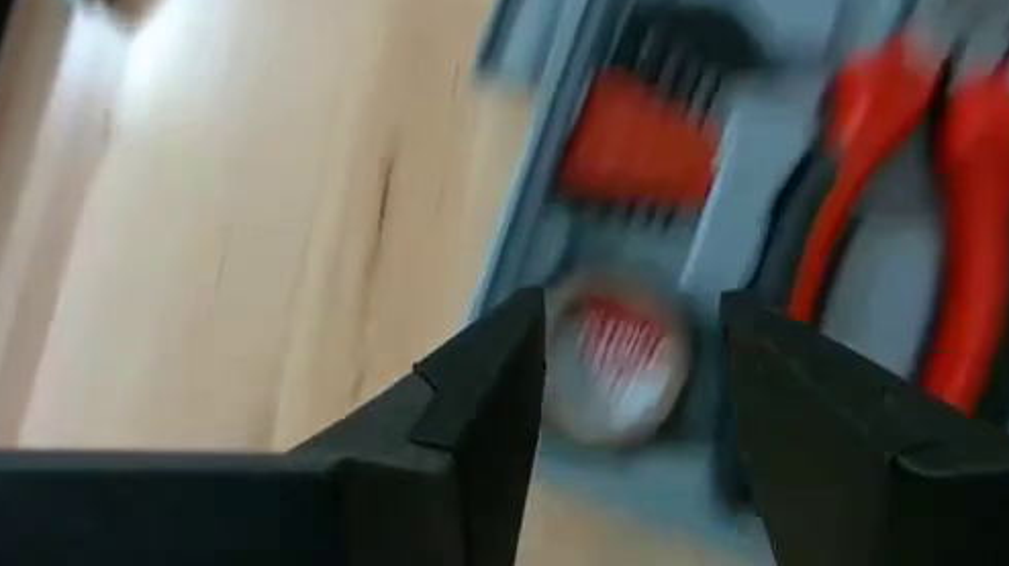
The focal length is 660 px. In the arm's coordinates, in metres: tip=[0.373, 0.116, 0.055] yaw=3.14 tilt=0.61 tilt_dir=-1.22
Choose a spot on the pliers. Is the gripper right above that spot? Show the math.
Pliers: at (934, 86)
Going straight down, the gripper lands at: (668, 327)
Error right in the image ~ 0.060 m
Error up in the image ~ 0.051 m
Image right, in the arm's axes = (cos(yaw), sin(yaw)) = (cos(3.14), sin(3.14)) = (-1.000, 0.002)
Image up, in the arm's axes = (-sin(yaw), cos(yaw)) = (-0.002, -1.000)
Move = error right * image right + error up * image up = 0.060 * (-1.000, 0.002) + 0.051 * (-0.002, -1.000) = (-0.060, -0.051) m
Goal = tip + move = (0.373, 0.116) + (-0.060, -0.051) = (0.313, 0.065) m
Distance to move = sqrt((-0.060)**2 + (-0.051)**2) = 0.079 m
Lined up (within 0.02 m)? 0.079 >= 0.02, so no
